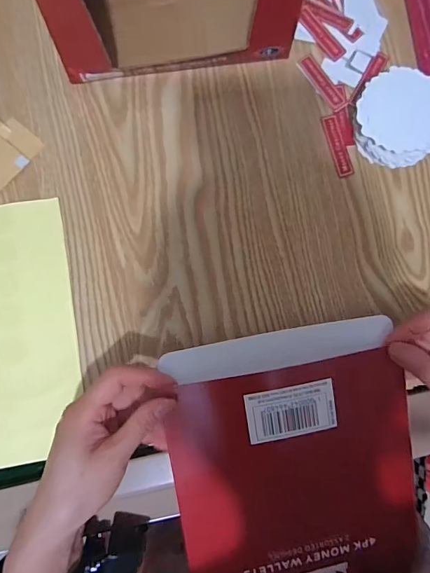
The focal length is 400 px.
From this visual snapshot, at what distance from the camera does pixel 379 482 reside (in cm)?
30.8

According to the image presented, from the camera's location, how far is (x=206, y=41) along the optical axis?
37.6 cm

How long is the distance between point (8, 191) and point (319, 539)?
1.261 feet

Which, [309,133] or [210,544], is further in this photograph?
[309,133]

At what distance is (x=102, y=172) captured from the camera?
1.200 feet

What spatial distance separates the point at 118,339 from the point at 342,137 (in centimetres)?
26.8

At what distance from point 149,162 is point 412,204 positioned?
23.8 centimetres

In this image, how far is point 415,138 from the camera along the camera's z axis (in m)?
0.34

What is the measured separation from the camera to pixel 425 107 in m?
0.34

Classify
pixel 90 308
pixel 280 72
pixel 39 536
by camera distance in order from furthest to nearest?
pixel 280 72, pixel 90 308, pixel 39 536

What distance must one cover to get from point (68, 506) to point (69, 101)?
328 mm

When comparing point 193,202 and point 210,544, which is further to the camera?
point 193,202

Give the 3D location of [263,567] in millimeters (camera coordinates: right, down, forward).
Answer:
(37, 217, 293)

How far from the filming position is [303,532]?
301 millimetres

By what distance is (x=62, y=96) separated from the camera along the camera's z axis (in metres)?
0.38

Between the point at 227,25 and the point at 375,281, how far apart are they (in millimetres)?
258

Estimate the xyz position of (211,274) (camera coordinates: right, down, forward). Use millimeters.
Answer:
(-3, -10, 351)

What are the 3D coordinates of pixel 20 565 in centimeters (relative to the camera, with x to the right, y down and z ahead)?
(-12.4, 17.7, 24.7)

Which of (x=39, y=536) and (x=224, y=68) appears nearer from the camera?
(x=39, y=536)

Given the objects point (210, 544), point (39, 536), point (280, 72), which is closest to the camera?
point (39, 536)

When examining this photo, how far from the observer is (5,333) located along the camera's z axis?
34.1 centimetres

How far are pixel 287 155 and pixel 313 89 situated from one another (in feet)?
0.22

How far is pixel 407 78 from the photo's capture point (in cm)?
34.8
